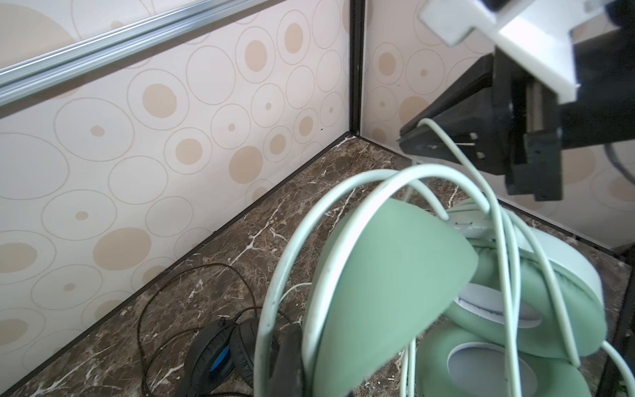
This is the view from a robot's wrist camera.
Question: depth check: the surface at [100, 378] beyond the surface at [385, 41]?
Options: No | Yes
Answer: No

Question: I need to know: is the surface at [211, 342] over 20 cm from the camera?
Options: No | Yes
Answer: Yes

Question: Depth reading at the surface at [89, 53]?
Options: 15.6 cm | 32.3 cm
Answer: 32.3 cm

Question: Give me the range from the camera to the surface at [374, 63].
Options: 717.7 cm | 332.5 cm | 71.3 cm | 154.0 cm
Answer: 71.3 cm

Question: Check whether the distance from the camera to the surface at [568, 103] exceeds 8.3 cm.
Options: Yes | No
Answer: Yes

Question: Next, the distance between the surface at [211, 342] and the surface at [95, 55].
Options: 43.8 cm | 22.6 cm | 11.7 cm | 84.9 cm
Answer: 43.8 cm

